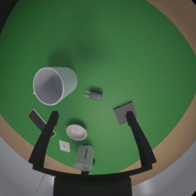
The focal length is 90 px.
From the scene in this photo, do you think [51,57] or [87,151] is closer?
[51,57]

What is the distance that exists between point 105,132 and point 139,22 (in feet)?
1.400

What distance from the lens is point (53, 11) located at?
17.3cm

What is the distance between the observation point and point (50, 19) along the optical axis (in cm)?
18.6

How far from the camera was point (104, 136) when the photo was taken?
1.080 ft

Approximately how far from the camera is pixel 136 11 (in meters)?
0.170

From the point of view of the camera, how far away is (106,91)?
0.269 metres

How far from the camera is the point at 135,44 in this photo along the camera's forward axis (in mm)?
217

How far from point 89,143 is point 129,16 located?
20.67 inches

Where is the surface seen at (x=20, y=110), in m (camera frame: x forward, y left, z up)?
(0.314, 0.402, -0.063)

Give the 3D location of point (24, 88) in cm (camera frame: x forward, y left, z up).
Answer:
(27.5, 31.8, 4.2)

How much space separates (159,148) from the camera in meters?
1.445

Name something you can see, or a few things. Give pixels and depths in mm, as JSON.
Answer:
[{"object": "plug", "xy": [95, 95], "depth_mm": 250}, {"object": "card", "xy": [64, 146], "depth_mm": 364}, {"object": "can", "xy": [84, 158], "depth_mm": 273}, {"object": "mug", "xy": [53, 84], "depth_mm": 255}, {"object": "phone", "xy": [38, 120], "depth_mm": 314}, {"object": "bowl", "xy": [76, 132], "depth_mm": 323}]

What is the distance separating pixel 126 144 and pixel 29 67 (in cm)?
52.6

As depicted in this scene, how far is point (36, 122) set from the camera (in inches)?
12.51

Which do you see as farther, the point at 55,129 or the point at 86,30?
the point at 55,129

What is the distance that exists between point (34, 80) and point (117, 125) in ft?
0.996

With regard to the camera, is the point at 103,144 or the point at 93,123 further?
the point at 103,144
